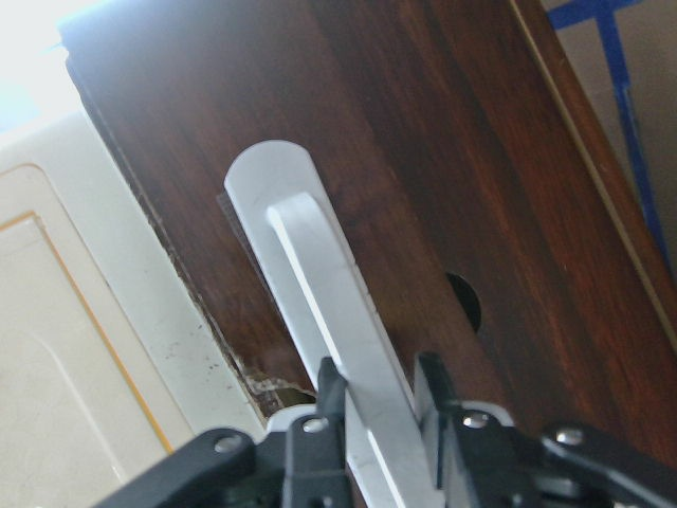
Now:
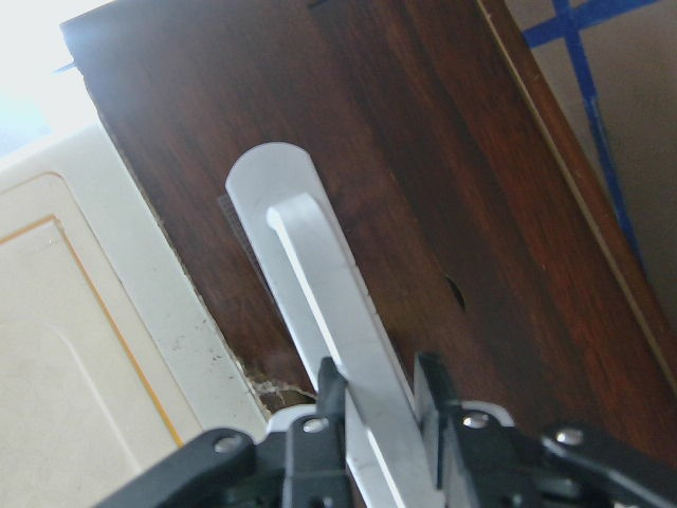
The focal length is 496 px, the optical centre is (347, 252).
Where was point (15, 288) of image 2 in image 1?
out of view
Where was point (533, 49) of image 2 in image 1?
[559, 30]
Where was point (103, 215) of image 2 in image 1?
[87, 211]
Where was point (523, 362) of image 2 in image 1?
[541, 369]
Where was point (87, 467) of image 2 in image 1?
[74, 484]
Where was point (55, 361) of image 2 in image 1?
[37, 371]
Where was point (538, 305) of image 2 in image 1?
[559, 309]
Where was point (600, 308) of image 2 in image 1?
[623, 312]
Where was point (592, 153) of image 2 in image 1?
[620, 146]
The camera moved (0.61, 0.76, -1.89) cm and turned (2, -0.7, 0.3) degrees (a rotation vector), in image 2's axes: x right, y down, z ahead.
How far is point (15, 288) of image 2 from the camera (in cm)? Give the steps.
Same point in image 1: out of view, so can't triangulate
Estimated depth ≈ 22.1 cm
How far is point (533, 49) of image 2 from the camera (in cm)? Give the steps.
Same point in image 1: (559, 30)
Lens distortion: small
Without the rotation = (559, 30) rotated by (-2, 0.7, -0.3) degrees = (562, 48)
Parallax in x = 562 − 533 = 29 px
Pixels from centre = 562 − 347 = 215 px
Depth = (focal length × move right − pixels from centre × move ahead) / parallax = (496 × 0.61 − 215 × (-1.89)) / 29 = (302.56 − (-406.35)) / 29 = 708.91 / 29 = 24.4 cm
